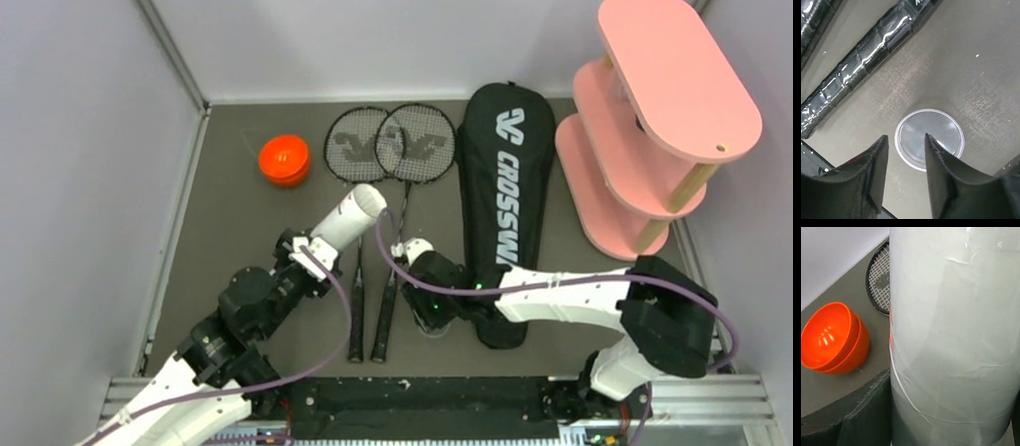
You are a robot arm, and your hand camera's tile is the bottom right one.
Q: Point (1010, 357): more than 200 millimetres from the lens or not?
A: no
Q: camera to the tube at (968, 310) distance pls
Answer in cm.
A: Somewhere near 8.1 centimetres.
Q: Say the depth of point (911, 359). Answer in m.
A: Somewhere near 0.098 metres.
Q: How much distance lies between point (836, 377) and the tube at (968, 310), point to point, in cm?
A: That's roughly 45.8 centimetres.
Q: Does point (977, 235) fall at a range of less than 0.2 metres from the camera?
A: yes
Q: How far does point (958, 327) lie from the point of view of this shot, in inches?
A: Roughly 3.3 inches.
